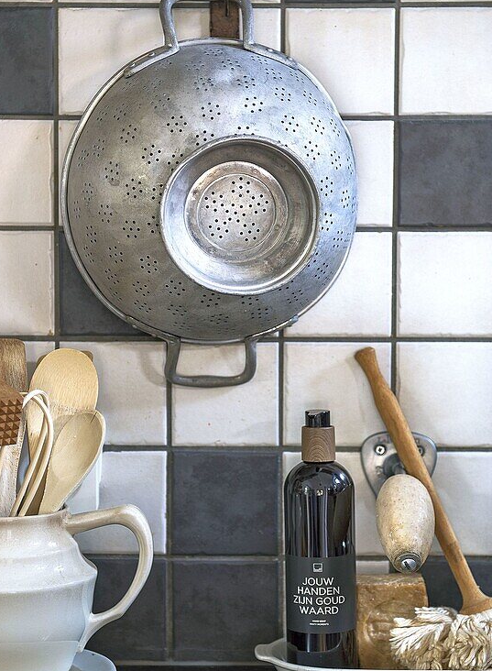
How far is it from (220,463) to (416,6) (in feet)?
1.87

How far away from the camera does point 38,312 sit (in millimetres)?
1069

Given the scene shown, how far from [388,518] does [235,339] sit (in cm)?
26

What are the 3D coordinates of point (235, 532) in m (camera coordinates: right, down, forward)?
(-0.01, 0.23, 1.08)

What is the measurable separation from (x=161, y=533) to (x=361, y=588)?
24cm

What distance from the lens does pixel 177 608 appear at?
109cm

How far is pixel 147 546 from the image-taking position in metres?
0.93

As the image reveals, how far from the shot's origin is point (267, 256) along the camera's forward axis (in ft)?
3.32

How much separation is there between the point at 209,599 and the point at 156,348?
0.97 ft

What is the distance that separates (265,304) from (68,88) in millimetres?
339

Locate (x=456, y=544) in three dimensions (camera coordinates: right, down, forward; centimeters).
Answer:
(23, 23, 104)

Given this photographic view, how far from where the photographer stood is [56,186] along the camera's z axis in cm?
106

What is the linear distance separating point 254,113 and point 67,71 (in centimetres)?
24

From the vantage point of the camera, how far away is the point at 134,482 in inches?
42.7

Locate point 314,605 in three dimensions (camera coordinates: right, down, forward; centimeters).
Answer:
(7, 28, 97)

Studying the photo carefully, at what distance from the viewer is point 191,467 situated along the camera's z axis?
108 cm

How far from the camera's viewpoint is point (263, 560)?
109 centimetres

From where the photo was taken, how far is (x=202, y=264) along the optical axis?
3.27 ft
